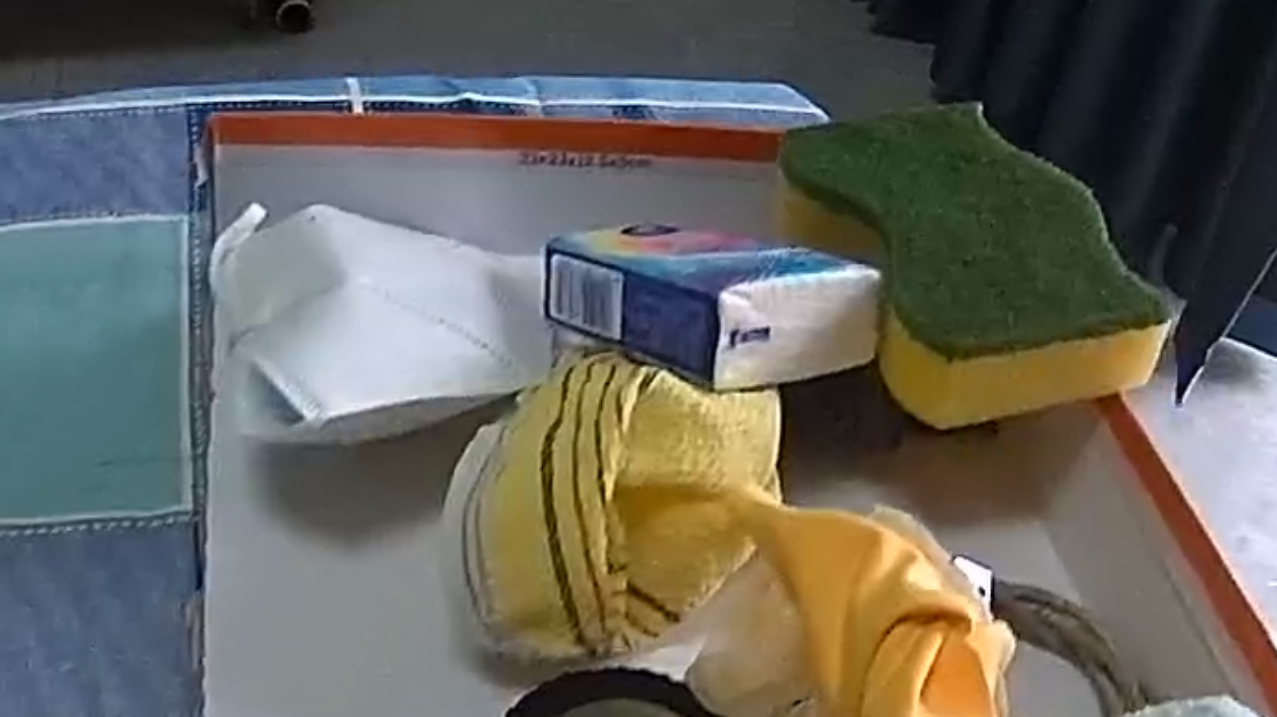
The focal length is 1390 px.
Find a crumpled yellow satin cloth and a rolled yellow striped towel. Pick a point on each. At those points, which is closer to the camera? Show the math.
Crumpled yellow satin cloth: at (900, 660), depth ≈ 22.5 cm
Rolled yellow striped towel: at (607, 512), depth ≈ 27.5 cm
Depths: 22.5 < 27.5
Closer to the camera: crumpled yellow satin cloth
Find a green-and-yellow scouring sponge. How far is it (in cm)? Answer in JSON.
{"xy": [969, 259], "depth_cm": 31.0}
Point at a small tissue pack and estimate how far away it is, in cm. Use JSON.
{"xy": [705, 307], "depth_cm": 29.1}
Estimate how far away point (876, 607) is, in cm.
23.2
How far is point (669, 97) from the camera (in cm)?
49.9
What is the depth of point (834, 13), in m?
1.48
